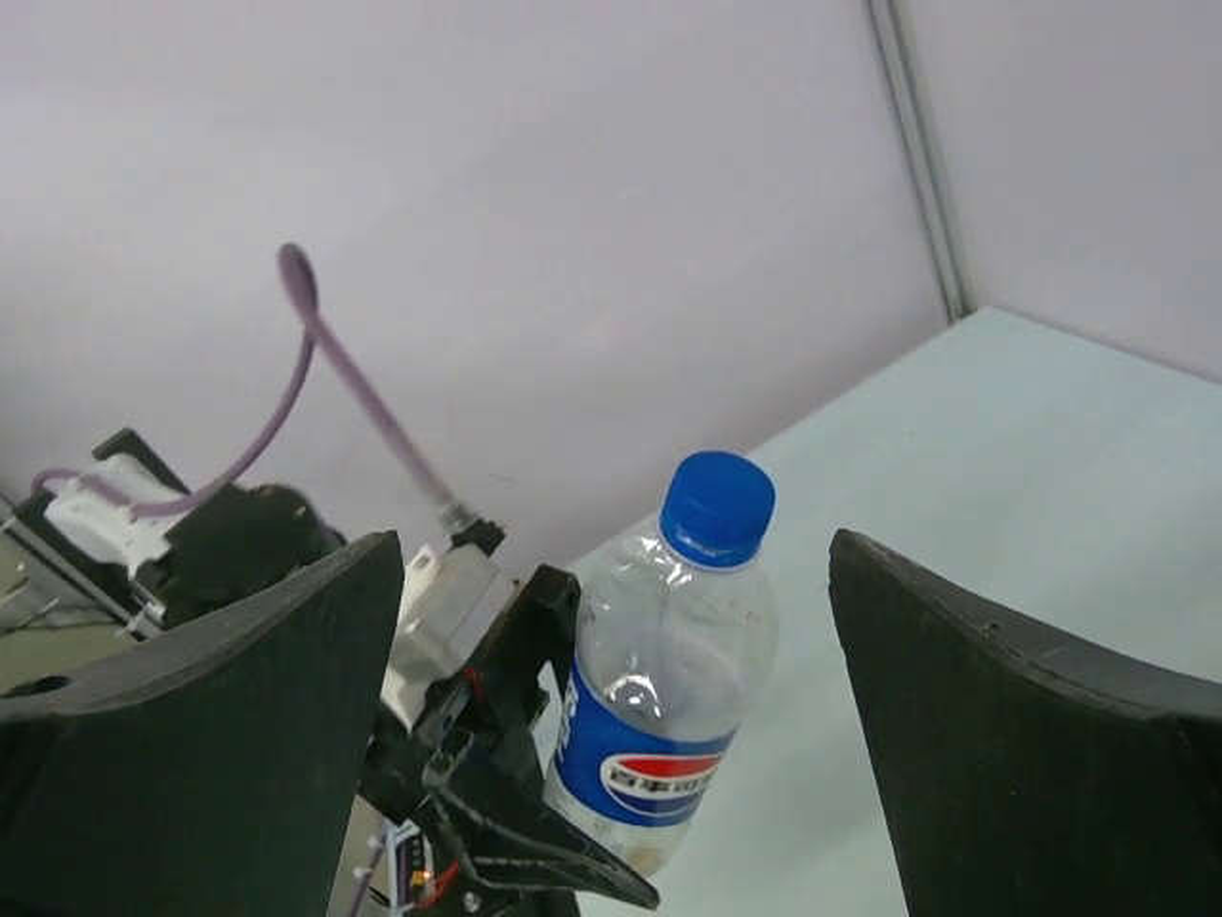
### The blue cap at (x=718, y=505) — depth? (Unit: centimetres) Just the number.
20.5

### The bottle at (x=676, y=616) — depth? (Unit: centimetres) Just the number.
23.1

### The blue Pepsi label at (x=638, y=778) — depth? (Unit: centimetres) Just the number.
27.8

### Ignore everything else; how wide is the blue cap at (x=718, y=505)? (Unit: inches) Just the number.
1.1

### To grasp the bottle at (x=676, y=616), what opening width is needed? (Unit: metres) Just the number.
0.068

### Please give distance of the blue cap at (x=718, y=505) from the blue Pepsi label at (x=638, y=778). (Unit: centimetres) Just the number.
13.0

